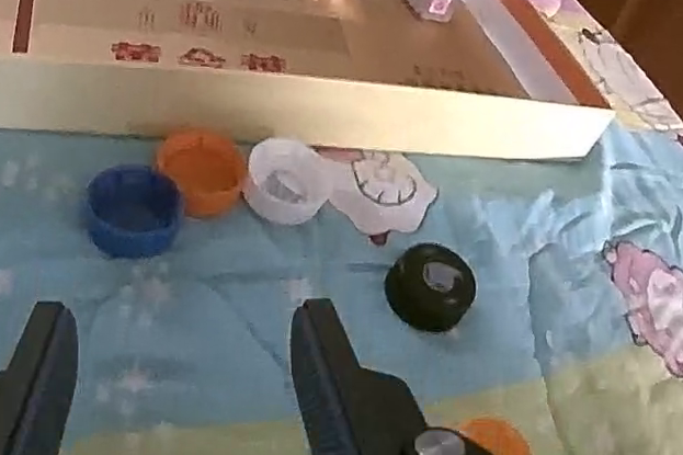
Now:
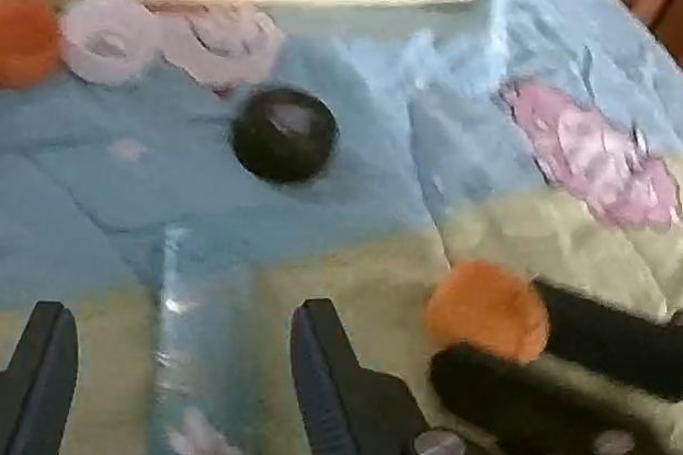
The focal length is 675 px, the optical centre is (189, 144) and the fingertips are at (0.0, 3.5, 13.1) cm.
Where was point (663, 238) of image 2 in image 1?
out of view
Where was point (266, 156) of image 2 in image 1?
[414, 306]
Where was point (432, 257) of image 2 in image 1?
[538, 406]
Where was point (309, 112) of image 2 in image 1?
[454, 271]
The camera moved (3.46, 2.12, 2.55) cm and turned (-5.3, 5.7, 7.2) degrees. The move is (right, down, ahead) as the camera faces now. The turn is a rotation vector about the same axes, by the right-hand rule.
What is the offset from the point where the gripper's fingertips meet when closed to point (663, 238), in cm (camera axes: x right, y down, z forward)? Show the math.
In image 1: out of view, so can't triangulate
Depth by eye ≈ 19.8 cm
Right of the camera ≈ 17.2 cm
Down from the camera ≈ 3.4 cm
Offset = (right, down, depth) − fingertips = (17.2, 3.4, 19.8) − (0.0, 3.5, 13.1) = (17.2, -0.1, 6.7) cm
Between the fingers? no
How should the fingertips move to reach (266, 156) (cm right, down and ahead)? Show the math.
In image 1: (414, 306)
Lens distortion: too large to triangulate
Depth by eye ≈ 18.3 cm
Right of the camera = (x − centre x) × depth / focal length = (266 − 189) × 18.3 / 675 = 2.1 cm
Down from the camera = (y − centre y) × depth / focal length = (156 − 144) × 18.3 / 675 = 0.3 cm
Offset = (right, down, depth) − fingertips = (2.1, 0.3, 18.3) − (0.0, 3.5, 13.1) = (2.1, -3.2, 5.2) cm
Between the fingers? no
